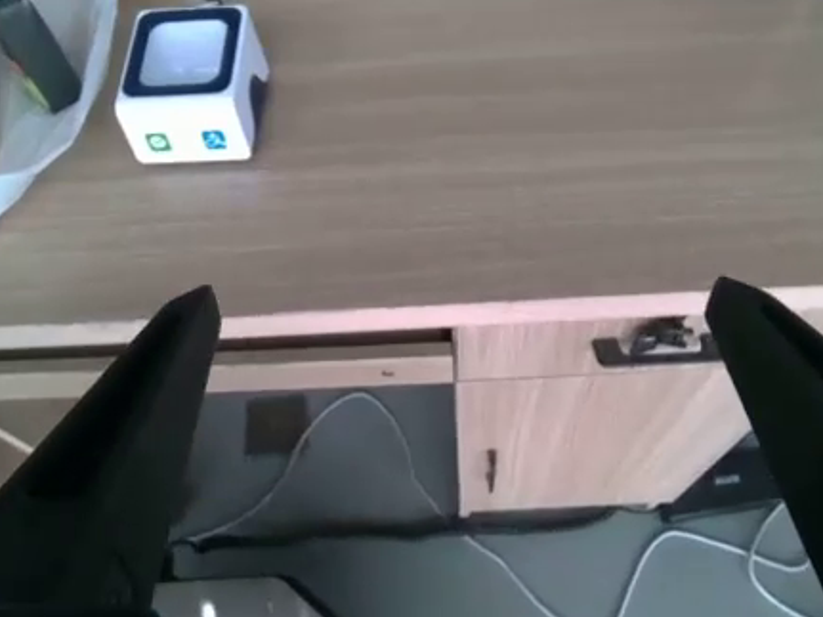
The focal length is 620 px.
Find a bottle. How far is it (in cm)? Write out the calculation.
Location: (60, 81)
Edge pixels: (7, 56), (46, 28)
Apparent size = √((46 − 7)² + (56 − 28)²) = 48 px
Actual size ≈ 3.9 cm
Depth = focal length × actual size ÷ apparent size = 620 × 3.9 ÷ 48 = 50.4 cm
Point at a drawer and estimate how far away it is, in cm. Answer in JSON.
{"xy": [522, 350], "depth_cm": 51.6}
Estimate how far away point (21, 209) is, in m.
0.483
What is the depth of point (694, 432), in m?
0.705
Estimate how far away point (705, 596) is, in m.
1.003
